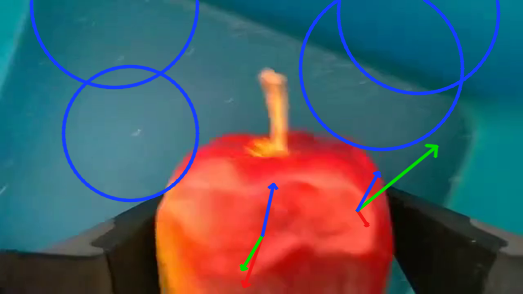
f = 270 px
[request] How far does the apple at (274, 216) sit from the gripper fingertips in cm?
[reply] 4.4
